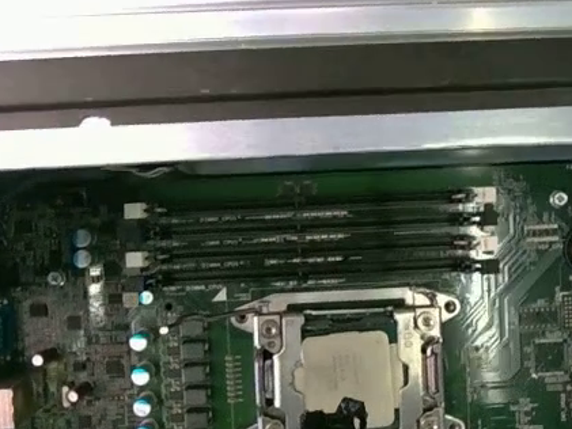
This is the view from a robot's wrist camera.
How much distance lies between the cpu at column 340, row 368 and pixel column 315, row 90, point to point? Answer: 0.169 m
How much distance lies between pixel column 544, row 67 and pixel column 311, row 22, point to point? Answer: 0.187 m
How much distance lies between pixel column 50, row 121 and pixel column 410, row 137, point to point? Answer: 0.062 m
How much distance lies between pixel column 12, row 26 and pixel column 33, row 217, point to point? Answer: 0.095 m
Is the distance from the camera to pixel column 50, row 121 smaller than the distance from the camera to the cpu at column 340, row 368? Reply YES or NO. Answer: YES
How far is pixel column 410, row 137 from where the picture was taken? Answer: 0.092 m
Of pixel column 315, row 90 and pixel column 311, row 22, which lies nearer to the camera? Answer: pixel column 315, row 90
